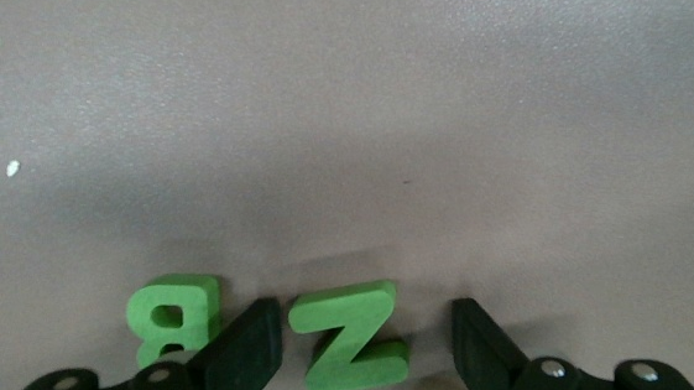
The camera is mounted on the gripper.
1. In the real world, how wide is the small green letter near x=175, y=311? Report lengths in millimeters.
About 26 millimetres.
